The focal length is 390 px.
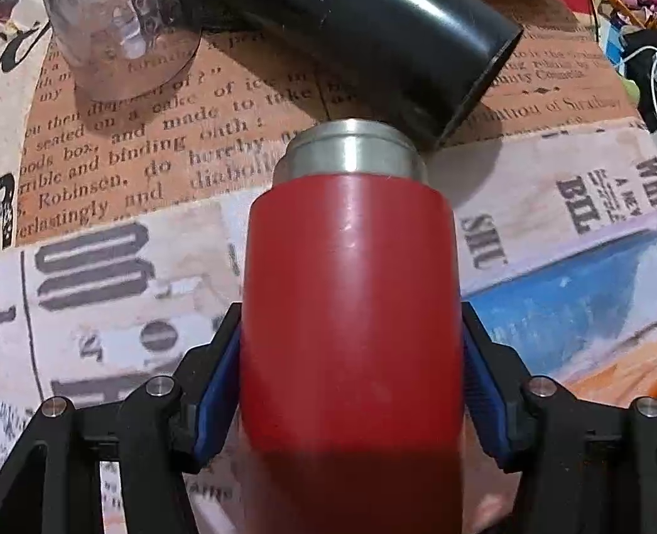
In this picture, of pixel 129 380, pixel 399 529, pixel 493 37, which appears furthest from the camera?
pixel 129 380

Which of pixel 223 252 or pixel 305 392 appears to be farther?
pixel 223 252

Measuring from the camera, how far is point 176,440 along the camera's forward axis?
70 millimetres

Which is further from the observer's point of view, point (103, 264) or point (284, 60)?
point (284, 60)

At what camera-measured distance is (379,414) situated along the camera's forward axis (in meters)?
0.08

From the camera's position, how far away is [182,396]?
79 mm

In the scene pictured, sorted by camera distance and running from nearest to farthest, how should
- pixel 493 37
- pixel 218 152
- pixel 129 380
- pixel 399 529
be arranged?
pixel 399 529, pixel 493 37, pixel 129 380, pixel 218 152

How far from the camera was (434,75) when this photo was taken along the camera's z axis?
110 millimetres

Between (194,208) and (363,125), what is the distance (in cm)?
7.9

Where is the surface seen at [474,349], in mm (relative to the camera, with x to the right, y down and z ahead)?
(37, 22, 94)

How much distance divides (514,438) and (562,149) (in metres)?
0.15

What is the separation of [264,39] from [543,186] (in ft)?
0.51

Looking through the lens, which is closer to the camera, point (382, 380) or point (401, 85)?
point (382, 380)

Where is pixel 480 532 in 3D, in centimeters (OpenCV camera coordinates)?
(5.8, 11.1, 12.1)

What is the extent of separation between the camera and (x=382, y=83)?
12.3 cm

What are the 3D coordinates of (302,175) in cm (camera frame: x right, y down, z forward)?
(-0.7, -2.3, 9.8)

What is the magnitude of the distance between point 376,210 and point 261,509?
0.252 ft

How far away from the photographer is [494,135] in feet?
0.53

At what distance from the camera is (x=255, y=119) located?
0.510 feet

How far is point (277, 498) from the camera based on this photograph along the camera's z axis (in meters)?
0.08

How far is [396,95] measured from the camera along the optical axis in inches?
4.88

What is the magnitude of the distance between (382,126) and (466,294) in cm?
7.6

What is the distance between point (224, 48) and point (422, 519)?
203 mm
